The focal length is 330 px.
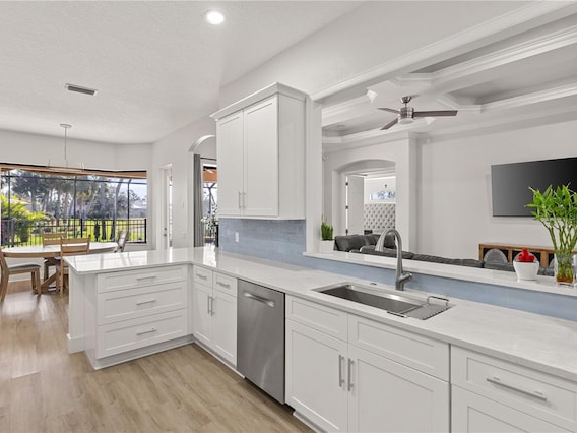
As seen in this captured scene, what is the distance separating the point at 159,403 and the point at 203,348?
865 millimetres

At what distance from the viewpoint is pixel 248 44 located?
2.91m

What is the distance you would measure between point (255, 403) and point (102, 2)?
3.03m

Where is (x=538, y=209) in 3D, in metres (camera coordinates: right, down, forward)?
(1.19, -0.03, 1.59)

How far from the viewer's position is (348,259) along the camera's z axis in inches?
96.8

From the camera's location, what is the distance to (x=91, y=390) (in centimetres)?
242

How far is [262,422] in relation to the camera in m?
2.10

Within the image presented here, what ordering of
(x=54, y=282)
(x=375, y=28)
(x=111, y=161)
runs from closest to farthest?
(x=375, y=28) → (x=54, y=282) → (x=111, y=161)

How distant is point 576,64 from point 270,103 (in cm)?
368

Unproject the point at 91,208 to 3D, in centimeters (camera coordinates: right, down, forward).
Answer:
(-437, -17, 717)

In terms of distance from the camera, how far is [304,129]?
2.81 metres

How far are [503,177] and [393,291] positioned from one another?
4.31 m

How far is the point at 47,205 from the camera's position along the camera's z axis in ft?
21.8

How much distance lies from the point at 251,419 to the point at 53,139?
6839mm

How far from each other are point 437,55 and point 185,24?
1897 mm

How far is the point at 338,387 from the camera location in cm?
179

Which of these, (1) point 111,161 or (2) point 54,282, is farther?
(1) point 111,161

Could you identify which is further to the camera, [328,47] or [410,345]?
[328,47]

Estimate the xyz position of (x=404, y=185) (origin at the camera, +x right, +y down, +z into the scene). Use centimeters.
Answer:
(218, -58, 621)

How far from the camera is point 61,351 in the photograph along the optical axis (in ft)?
10.1

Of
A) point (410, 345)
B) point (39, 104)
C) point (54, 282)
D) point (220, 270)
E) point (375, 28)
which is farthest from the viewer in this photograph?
point (54, 282)

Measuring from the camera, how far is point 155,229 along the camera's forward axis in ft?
23.2

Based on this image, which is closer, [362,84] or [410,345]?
[410,345]
